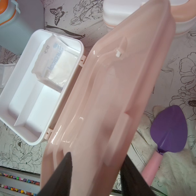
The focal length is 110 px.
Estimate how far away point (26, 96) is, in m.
0.270
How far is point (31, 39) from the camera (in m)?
0.272
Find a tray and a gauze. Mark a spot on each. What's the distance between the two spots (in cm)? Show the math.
Tray: pixel (6, 95), depth ≈ 26.4 cm
Gauze: pixel (55, 67), depth ≈ 24.6 cm
Gap across the image ≈ 13.6 cm
Depth gap = 26.4 − 24.6 = 1.8 cm
Total distance = √(gap across the image² + depth gap²) = √(13.6² + 1.8²) = 13.7 cm
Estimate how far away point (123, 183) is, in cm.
7.4
